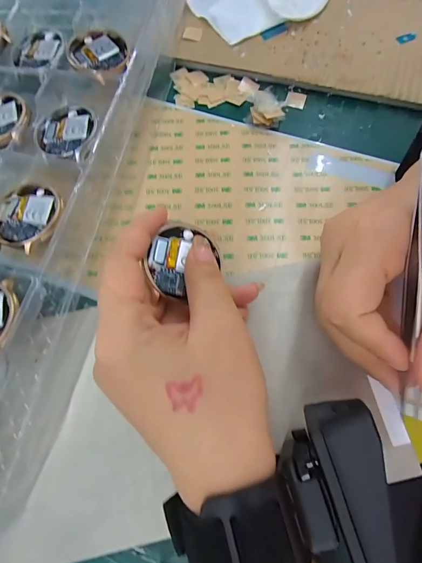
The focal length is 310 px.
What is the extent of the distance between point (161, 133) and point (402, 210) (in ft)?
0.61

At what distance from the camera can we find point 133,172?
23.9 cm

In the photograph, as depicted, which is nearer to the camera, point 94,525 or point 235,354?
point 235,354

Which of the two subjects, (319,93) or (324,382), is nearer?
(324,382)

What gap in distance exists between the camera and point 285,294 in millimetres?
200

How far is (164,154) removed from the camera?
242mm

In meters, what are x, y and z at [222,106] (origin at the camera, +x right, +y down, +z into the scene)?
(0.009, -0.141, 0.255)

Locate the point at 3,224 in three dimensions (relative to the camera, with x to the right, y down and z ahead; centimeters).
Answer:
(-12.8, -3.5, 19.5)

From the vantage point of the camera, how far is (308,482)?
0.13 metres

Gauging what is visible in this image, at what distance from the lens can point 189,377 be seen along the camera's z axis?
0.394ft

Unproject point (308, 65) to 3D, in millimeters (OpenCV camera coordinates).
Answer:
(79, -174, 253)

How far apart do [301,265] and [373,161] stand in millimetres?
103

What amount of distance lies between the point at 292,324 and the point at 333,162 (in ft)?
0.42

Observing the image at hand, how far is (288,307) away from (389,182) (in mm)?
122

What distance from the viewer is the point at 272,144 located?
24.1cm

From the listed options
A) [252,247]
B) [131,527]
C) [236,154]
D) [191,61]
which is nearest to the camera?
[131,527]

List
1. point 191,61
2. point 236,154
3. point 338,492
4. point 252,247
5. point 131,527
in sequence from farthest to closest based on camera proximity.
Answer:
point 191,61, point 236,154, point 252,247, point 131,527, point 338,492

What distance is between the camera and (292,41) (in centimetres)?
26.3

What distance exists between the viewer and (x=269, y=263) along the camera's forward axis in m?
0.21

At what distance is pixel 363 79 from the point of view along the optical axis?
248 millimetres

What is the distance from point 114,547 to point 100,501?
0.071ft

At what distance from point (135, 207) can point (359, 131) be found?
18.1cm
